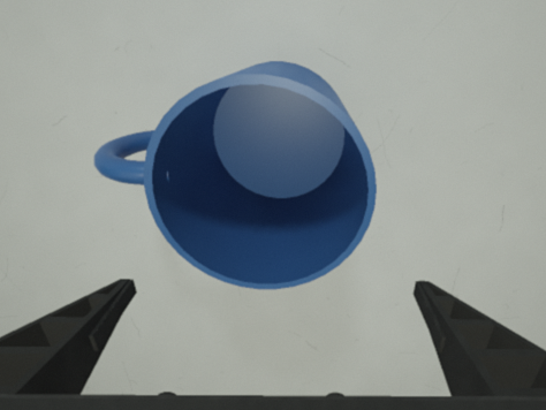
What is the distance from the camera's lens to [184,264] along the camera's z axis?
26.1 centimetres

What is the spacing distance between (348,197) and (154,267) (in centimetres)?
17.2

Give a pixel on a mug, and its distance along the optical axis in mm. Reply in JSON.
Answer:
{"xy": [255, 176], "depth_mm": 221}

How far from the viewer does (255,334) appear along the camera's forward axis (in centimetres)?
28.6

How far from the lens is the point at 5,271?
0.913 feet

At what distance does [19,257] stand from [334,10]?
280mm

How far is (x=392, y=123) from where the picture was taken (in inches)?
7.94

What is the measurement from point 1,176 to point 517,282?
37.6 centimetres

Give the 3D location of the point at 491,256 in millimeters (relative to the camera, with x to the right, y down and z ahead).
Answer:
(162, 38, 234)

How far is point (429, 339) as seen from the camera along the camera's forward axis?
0.273 metres

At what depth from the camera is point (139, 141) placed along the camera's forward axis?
7.08 inches

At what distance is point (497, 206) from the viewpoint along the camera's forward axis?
21.7 cm

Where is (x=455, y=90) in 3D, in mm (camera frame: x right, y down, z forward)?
(107, -67, 190)

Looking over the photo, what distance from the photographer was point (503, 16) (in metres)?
0.173
